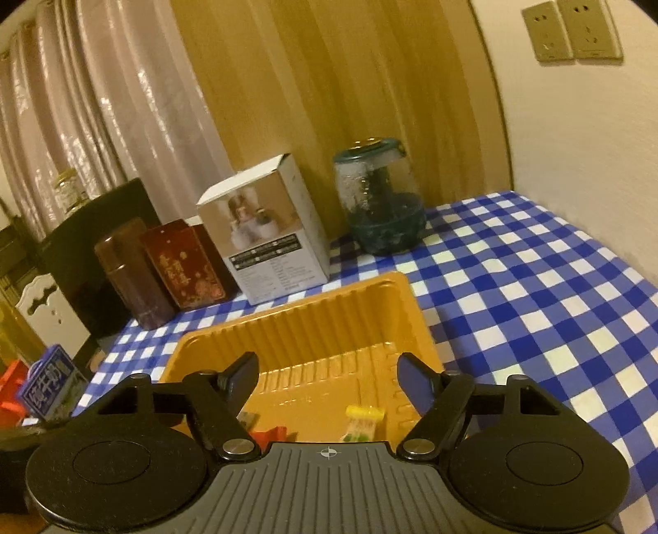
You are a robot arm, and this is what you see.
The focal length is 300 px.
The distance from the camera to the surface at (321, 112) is 45 centimeters.
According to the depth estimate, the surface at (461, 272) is 37 centimeters from the camera.
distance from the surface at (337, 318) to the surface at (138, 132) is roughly 151 centimeters
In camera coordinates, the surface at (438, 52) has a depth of 39 centimeters.
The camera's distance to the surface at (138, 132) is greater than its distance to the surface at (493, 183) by 66 centimeters.
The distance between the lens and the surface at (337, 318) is 31 centimeters.
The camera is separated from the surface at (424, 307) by 34 centimeters.
